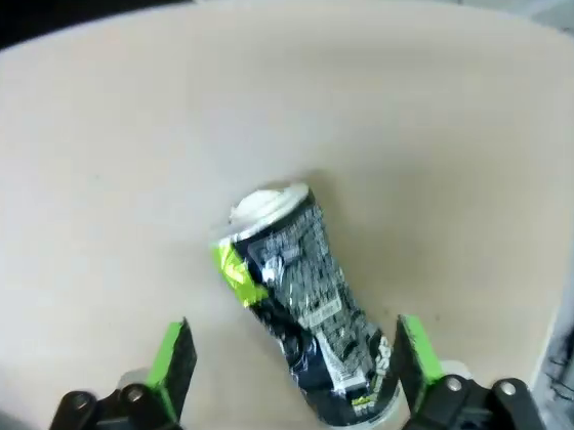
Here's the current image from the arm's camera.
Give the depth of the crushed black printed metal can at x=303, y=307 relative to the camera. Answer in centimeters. Approx. 16.8 cm
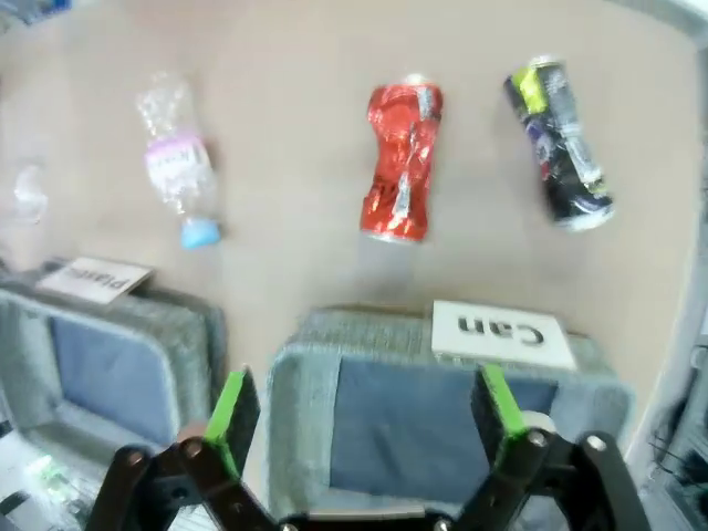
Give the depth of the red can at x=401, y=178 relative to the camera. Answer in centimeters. Approx. 29.0 cm
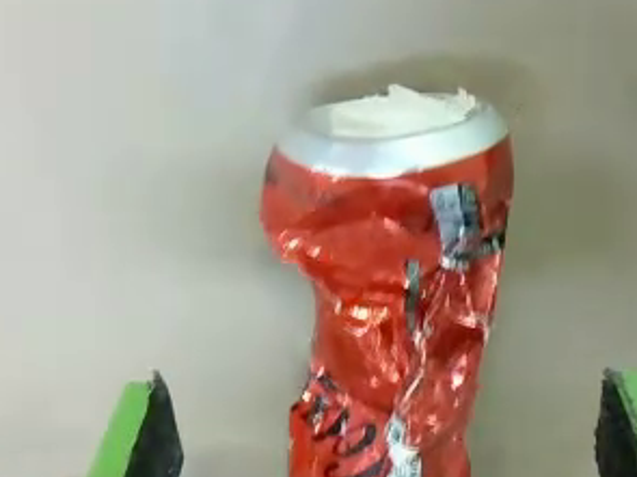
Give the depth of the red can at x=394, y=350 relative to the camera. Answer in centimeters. Approx. 18.3 cm
